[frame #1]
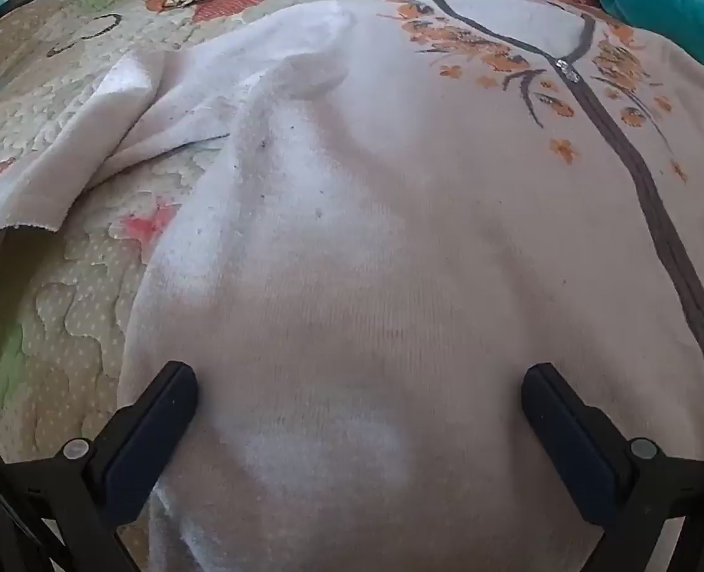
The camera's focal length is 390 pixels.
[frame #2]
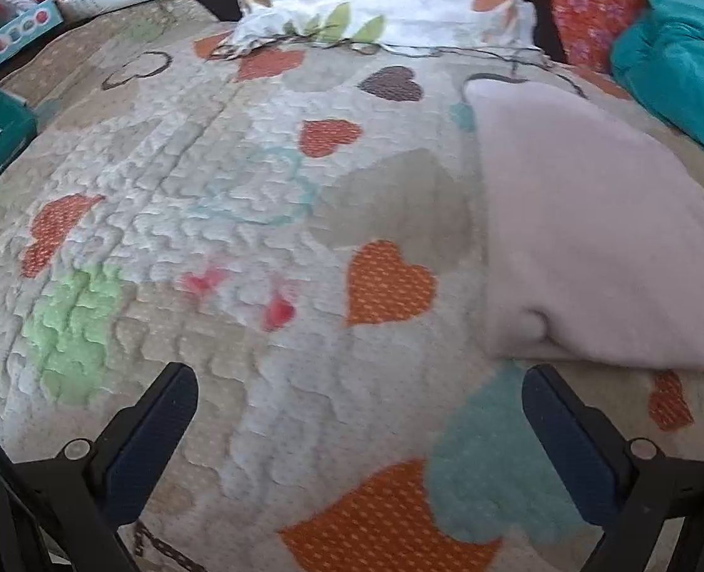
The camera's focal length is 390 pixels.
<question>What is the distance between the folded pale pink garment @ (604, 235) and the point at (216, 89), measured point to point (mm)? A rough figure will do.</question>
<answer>Going straight from the folded pale pink garment @ (604, 235) to the point at (216, 89) covers 392 millimeters.</answer>
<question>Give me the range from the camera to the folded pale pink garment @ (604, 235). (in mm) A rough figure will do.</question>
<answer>The folded pale pink garment @ (604, 235) appears at a camera distance of 184 millimeters.</answer>
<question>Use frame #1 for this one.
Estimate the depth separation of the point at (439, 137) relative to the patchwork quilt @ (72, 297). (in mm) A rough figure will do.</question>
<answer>Subtracting the depth of the patchwork quilt @ (72, 297) from that of the point at (439, 137) gives 51 millimeters.</answer>
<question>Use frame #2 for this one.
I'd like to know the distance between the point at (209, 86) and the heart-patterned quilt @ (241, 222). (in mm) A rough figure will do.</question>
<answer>Taking depth into account, the point at (209, 86) and the heart-patterned quilt @ (241, 222) are 229 millimeters apart.</answer>
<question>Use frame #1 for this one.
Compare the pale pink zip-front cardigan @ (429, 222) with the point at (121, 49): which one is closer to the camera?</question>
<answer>For the pale pink zip-front cardigan @ (429, 222) versus the point at (121, 49), closer to the camera is the pale pink zip-front cardigan @ (429, 222).</answer>
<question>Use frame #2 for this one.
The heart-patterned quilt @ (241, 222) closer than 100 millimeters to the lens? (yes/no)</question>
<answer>No.</answer>
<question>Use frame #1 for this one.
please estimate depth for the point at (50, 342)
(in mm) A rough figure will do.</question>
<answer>The picture puts the point at (50, 342) at a depth of 113 millimeters.</answer>
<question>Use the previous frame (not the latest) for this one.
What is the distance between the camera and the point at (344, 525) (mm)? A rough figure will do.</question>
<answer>Seen from the camera, the point at (344, 525) lies at a depth of 85 millimeters.</answer>
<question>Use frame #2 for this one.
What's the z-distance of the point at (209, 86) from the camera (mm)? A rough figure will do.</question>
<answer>The distance from the camera to the point at (209, 86) is 368 millimeters.</answer>
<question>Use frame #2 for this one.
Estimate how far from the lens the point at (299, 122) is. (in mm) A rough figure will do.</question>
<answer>The point at (299, 122) is at a depth of 331 millimeters.</answer>
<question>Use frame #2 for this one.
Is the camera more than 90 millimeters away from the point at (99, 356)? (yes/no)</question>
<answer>Yes.</answer>
